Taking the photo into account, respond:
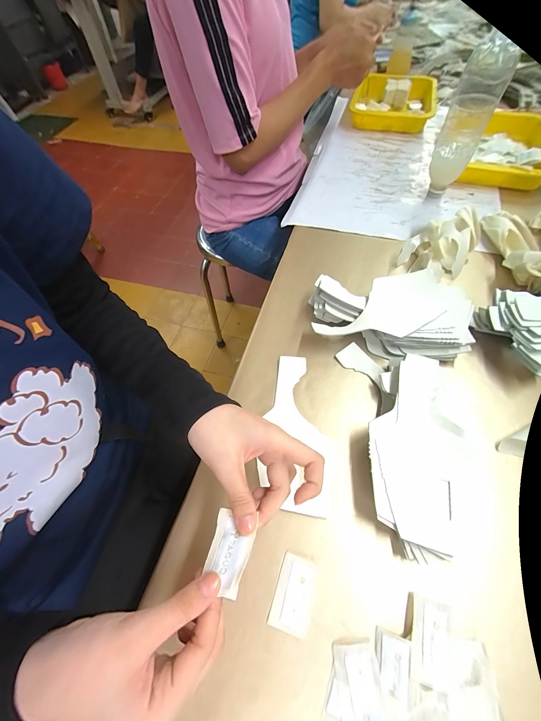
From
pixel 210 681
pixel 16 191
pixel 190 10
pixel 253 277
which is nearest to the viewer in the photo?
pixel 16 191

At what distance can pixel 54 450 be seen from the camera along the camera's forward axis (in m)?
0.24

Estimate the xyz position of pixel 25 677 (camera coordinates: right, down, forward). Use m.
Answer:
(-0.143, 0.185, 0.161)

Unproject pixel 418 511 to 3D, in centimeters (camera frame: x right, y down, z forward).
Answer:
(13.6, 13.8, 25.4)

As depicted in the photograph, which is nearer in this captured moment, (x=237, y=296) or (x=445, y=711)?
(x=445, y=711)

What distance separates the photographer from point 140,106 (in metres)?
2.02

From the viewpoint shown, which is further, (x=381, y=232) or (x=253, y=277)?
(x=253, y=277)

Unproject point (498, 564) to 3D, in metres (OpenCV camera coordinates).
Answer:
(0.212, 0.190, 0.257)

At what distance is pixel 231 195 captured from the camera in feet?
2.13

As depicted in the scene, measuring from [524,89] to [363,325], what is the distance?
0.74 meters

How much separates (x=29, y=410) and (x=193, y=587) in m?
0.18

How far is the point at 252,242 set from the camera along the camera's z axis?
2.268ft

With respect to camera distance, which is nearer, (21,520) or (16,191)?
(16,191)

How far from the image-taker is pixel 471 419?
1.022 feet

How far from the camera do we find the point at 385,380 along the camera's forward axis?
0.33 m

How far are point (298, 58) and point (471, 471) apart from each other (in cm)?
81.6

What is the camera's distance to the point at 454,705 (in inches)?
8.18

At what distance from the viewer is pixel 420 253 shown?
0.43m

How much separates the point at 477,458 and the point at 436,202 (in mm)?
450

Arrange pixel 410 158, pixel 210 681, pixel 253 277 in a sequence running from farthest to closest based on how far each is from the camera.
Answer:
pixel 253 277, pixel 410 158, pixel 210 681

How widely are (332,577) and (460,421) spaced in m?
0.21

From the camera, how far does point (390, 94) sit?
616 mm

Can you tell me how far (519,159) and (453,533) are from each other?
2.218 feet
